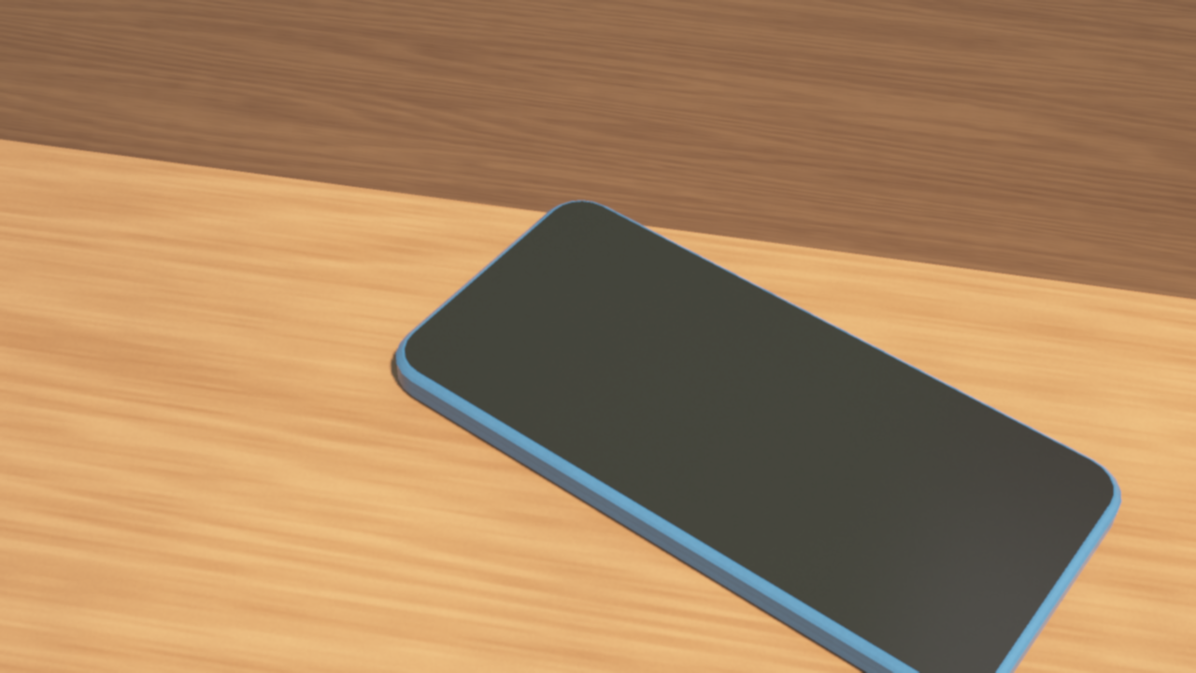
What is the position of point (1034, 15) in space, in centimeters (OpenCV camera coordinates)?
(44.0, -32.3, 171.4)

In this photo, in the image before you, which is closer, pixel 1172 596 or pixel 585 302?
pixel 1172 596

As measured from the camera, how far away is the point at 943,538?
35.1cm

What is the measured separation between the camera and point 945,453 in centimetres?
36.7

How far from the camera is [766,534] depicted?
0.35 m

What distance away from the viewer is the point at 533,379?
0.38 metres

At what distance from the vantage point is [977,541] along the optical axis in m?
0.35

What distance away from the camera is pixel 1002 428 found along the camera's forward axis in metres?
0.37

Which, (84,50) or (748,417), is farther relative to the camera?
(84,50)

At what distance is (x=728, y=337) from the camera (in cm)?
38.9

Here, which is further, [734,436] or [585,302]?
[585,302]

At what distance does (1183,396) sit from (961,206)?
45.14 inches

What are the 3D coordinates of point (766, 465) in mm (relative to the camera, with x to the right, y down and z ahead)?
(36, 28, 363)

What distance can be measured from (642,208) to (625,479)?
115.1 centimetres

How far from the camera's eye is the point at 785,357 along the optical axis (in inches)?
15.16

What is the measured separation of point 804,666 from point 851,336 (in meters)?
0.09

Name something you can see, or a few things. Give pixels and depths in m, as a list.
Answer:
- phone [765,445]: 0.367 m

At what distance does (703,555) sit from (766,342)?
0.06m
